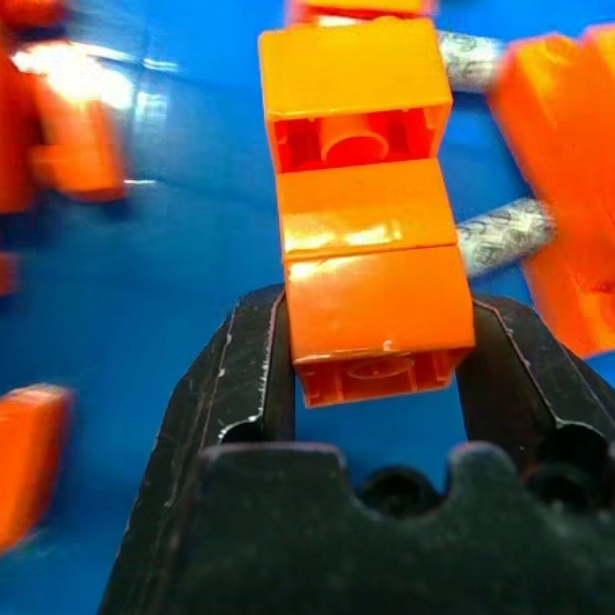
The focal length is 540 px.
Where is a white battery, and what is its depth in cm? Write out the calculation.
Pixel: (497, 237)
Endpoints: (495, 210), (515, 261)
Span in the image = √((515 − 495)² + (261 − 210)²) = 55 px
True span ≈ 1.4 cm
Depth = focal length × true span ÷ span in the image = 540 × 1.4 ÷ 55 = 13.7 cm
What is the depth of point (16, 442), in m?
0.100
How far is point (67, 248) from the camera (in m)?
0.120
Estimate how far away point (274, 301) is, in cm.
9.5
